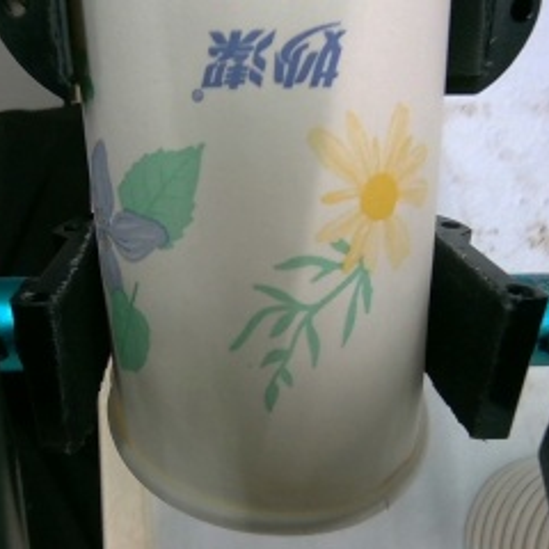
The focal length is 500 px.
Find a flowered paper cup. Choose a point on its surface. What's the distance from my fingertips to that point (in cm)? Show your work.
Where the fingertips would meet: pixel (256, 302), depth ~ 11.2 cm
Flowered paper cup: pixel (261, 106), depth ~ 6.4 cm
Forward = object depth - fingertip depth = 6.4 - 11.2 = -4.8 cm
Right of the fingertips ~ -0.3 cm
Down from the fingertips ~ -2.8 cm
Total distance = sqrt(forward**2 + right**2 + down**2) = sqrt((-4.8)**2 + (-0.3)**2 + (-2.8)**2) = 5.6 cm
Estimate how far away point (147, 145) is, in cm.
7.0
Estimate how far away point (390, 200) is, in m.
0.072
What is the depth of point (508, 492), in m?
0.161
